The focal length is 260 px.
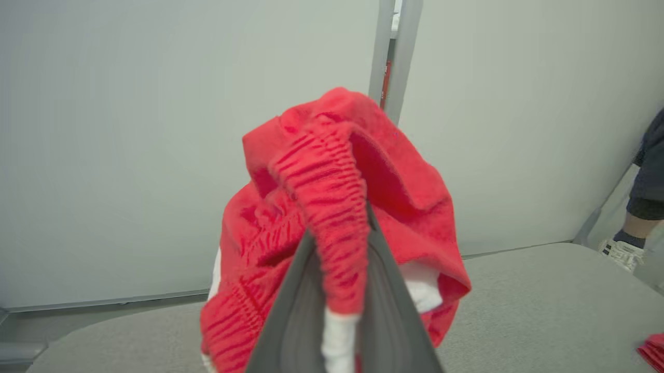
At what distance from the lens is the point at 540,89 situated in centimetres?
62.4

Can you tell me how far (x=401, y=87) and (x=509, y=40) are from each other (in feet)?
0.866

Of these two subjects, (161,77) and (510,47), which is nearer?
(161,77)

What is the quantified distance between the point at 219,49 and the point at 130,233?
481mm

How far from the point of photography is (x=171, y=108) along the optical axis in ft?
1.561

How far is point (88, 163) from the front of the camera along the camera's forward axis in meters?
0.494

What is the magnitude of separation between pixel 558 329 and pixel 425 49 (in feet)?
1.801

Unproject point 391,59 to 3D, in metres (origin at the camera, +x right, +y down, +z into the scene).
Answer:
(0.123, -0.244, 0.518)

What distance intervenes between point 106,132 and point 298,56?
1.305 feet

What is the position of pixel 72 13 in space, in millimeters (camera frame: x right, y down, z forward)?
(-410, -260, 372)

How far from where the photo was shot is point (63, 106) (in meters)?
0.434

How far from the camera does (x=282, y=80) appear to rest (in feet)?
1.618

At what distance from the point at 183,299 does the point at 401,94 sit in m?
0.801

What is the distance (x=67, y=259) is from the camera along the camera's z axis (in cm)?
59.0

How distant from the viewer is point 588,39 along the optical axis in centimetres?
58.2

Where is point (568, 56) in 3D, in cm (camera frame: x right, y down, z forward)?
(58.2, -29.8, 59.4)

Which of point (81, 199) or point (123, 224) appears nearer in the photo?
point (81, 199)

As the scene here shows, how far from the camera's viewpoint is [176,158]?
526mm

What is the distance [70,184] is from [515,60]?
39.87 inches

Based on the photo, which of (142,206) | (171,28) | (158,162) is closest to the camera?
(171,28)

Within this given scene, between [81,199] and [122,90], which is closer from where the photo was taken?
[122,90]

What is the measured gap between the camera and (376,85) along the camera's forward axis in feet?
1.762

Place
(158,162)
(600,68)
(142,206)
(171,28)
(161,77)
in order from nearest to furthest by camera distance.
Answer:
(171,28) → (161,77) → (158,162) → (142,206) → (600,68)
